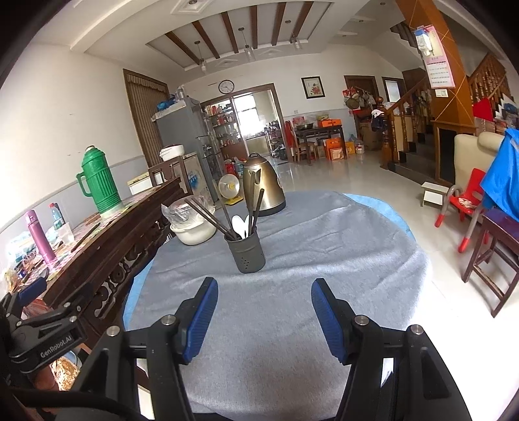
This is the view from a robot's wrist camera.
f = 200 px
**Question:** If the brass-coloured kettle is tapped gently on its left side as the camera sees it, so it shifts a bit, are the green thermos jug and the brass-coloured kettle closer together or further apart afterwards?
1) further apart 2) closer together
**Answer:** 1

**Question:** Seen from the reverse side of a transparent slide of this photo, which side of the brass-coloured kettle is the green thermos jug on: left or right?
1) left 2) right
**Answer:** 2

